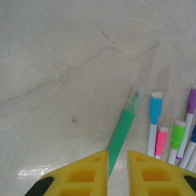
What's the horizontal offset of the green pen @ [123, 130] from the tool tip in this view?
right by 7 mm

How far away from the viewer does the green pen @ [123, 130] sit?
~192 mm

